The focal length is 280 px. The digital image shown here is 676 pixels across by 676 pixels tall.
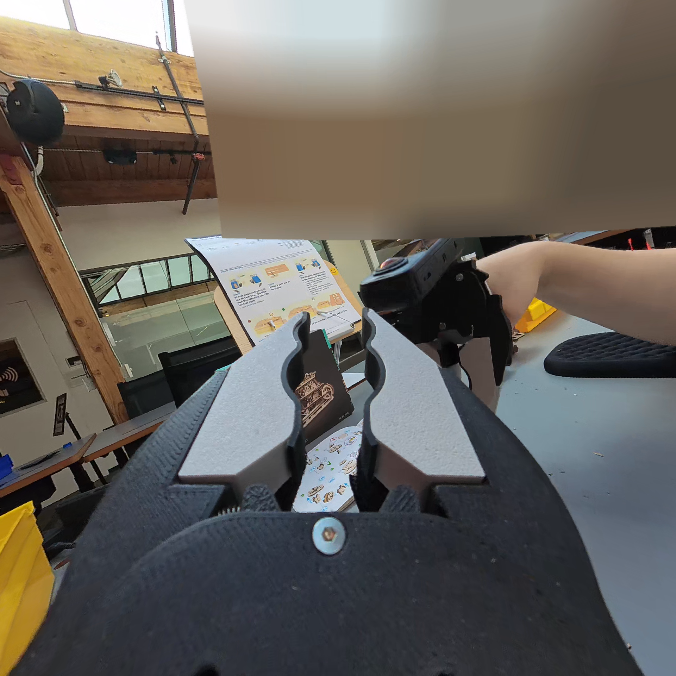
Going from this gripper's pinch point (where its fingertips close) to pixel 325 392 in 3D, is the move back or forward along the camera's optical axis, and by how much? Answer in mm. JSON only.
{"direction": "forward", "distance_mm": 351}

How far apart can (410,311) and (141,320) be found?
4.49m

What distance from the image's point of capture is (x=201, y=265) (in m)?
4.25

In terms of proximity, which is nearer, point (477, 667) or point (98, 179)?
point (477, 667)

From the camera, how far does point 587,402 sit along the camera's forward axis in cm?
31.8

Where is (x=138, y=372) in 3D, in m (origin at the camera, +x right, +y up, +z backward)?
(-2.549, -0.440, -3.631)

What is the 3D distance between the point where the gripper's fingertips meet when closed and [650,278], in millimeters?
298

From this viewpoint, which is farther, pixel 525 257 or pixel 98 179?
pixel 98 179

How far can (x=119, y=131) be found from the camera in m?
2.60

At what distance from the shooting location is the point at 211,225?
4190mm

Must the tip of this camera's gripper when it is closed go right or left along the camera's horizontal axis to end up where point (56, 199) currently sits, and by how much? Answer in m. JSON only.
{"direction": "left", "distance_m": 3.218}

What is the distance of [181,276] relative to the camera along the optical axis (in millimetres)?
4114

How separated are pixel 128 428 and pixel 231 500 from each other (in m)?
2.13

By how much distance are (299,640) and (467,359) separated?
0.754 feet

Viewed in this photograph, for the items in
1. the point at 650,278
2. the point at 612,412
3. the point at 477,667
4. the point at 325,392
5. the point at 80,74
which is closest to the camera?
the point at 477,667

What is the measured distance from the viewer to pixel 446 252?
0.21 m

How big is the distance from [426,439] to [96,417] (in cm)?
487.1

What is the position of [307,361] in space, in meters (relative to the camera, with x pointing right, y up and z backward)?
(-0.052, -0.040, -0.488)

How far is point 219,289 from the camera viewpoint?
2.093 feet

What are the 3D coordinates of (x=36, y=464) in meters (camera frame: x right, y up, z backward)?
(-1.585, -0.664, -1.493)

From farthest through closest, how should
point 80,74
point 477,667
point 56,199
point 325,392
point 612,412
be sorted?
point 56,199
point 80,74
point 325,392
point 612,412
point 477,667

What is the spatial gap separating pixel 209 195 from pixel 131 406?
11.156 ft

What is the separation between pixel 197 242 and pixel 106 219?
3.93m

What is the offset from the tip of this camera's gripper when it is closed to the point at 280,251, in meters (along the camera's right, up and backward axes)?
(-0.151, 0.213, -0.593)

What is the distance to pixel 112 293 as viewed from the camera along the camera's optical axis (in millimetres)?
3731

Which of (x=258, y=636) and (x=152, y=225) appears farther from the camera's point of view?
(x=152, y=225)

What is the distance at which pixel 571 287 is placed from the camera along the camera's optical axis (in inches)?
10.53
